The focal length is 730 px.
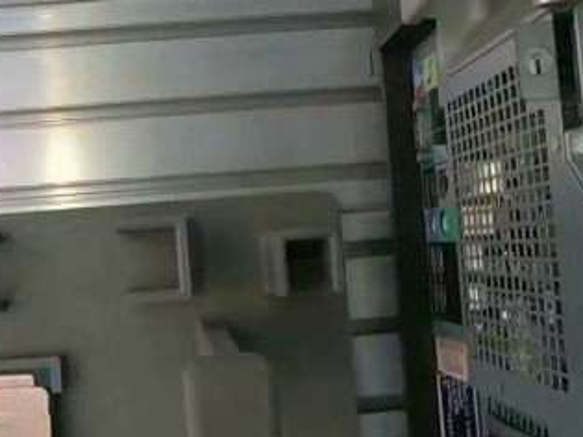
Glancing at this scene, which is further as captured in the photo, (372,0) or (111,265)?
(372,0)

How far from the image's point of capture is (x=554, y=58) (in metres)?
0.234

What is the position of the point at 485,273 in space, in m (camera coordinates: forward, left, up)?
(0.303, -0.077, -0.022)

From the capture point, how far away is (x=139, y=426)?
1.170 ft

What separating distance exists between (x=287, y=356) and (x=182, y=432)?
65 millimetres

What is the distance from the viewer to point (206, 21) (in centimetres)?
37.5

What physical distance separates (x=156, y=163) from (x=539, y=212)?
7.55 inches

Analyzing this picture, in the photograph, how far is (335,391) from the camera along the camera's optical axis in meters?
0.372

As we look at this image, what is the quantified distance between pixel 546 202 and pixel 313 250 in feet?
0.419

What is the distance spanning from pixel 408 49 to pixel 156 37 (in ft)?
0.414

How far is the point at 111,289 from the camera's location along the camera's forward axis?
14.04 inches

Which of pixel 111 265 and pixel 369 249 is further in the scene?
pixel 369 249

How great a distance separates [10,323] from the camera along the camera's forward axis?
13.76 inches

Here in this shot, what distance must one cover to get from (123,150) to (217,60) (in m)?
0.067

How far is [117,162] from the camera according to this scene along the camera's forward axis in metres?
0.366

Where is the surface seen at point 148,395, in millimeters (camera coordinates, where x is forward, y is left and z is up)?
(358, 71, -88)

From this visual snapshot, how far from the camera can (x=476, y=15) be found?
11.41 inches

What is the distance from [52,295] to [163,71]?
12.7cm

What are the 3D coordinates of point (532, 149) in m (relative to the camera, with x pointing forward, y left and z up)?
(0.255, -0.080, 0.023)

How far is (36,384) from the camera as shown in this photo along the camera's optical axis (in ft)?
1.114

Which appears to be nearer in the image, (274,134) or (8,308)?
(8,308)
